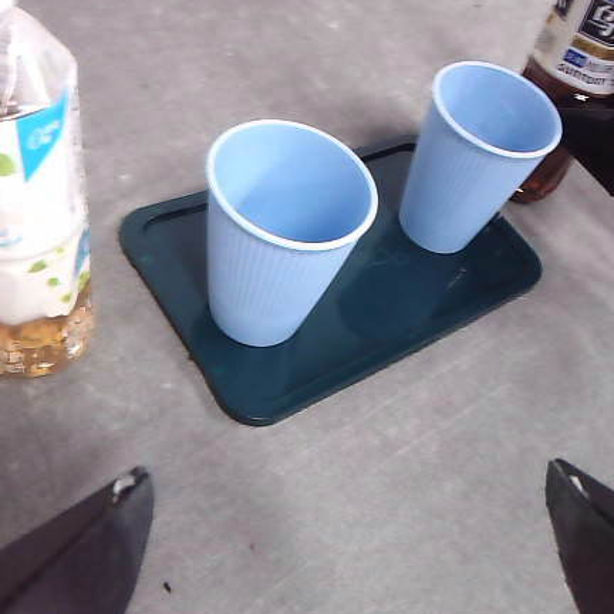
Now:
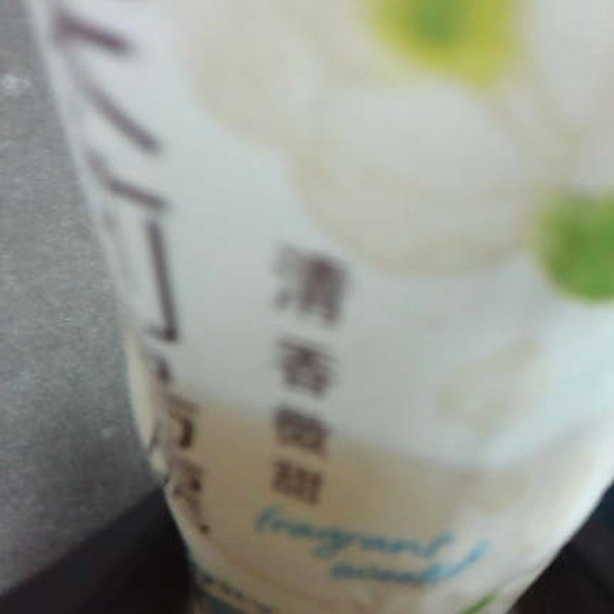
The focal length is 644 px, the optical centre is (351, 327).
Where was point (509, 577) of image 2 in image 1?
[47, 253]
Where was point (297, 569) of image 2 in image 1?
out of view
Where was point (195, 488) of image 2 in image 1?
out of view
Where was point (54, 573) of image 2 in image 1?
on the gripper
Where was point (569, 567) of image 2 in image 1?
on the gripper
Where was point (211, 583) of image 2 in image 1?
out of view
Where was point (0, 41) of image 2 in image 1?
out of view
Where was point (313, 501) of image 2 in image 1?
out of view
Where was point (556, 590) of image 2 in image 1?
on the gripper
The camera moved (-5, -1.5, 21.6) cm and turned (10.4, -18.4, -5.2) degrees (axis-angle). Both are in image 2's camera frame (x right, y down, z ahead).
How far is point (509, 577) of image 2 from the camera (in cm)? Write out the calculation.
Same point in image 1: (47, 253)
Lens distortion: small
Corrected for the turn = (47, 253) rotated by (-10.4, 18.4, 5.2) degrees = (277, 357)
Disparity in x = 277 - 509 = -232 px
Pixels from centre = 277 - 351 = -74 px
Depth = (focal length * move right - pixels from centre * move ahead) / disparity = (644 * (-5) - (-74) * 21.6) / (-232) = (-3220 - (-1598.4)) / (-232) = -1621.6 / (-232) = 7.0 cm
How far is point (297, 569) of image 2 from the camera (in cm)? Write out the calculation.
Same point in image 1: out of view, so can't triangulate
Estimated depth ≈ 6.5 cm
